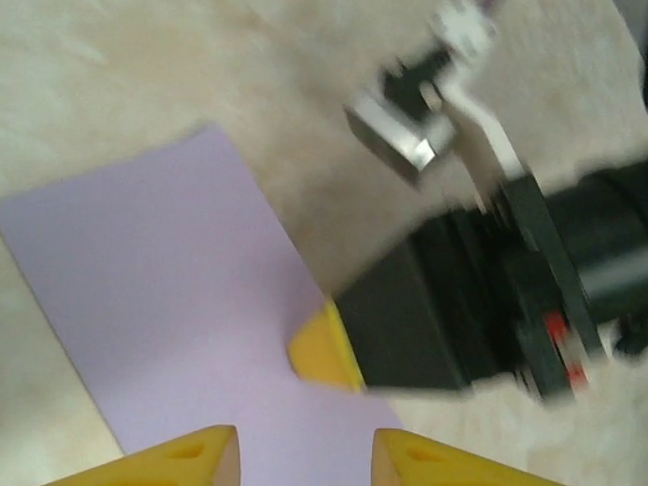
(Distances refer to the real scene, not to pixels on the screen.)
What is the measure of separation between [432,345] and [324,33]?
0.627ft

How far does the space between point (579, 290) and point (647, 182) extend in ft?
0.176

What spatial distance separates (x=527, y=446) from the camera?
27.3 centimetres

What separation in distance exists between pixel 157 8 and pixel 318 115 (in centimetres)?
9.1

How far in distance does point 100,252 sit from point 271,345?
7.9 centimetres

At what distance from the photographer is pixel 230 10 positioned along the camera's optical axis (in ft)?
0.832

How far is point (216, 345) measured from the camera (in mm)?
203

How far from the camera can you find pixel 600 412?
1.022ft

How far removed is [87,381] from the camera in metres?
0.174

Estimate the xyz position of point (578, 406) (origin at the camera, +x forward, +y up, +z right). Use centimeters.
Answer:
(30.3, -9.8, 15.3)

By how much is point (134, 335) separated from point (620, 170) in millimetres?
184

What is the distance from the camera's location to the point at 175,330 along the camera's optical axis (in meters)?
0.196

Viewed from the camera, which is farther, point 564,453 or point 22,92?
point 564,453

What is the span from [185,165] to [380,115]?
0.281ft

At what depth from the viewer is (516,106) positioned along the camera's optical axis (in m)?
0.355

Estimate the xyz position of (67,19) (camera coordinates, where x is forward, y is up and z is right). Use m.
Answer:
(0.209, 0.093, -0.108)

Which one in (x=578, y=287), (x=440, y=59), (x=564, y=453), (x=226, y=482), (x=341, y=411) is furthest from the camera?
(x=564, y=453)

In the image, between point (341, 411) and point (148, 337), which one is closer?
point (148, 337)

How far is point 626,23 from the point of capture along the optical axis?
0.479 meters

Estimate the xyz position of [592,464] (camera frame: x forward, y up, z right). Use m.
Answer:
(0.296, -0.131, 0.159)

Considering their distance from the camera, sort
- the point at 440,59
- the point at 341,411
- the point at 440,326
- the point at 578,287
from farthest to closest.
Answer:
the point at 341,411, the point at 440,59, the point at 440,326, the point at 578,287

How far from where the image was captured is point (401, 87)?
0.189 m
